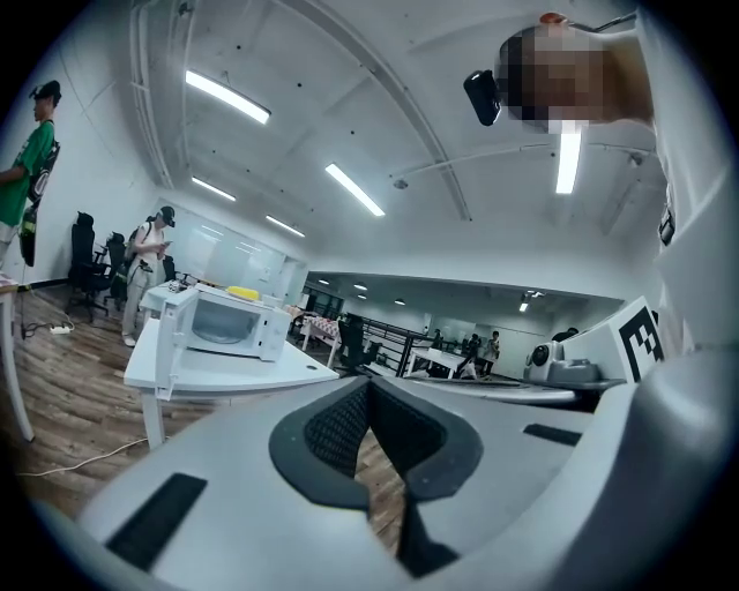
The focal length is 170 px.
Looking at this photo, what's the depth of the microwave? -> Roughly 0.77 m
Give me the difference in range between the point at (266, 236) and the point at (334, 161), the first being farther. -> Roughly 2.19 m
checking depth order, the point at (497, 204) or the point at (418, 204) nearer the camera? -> The point at (497, 204)
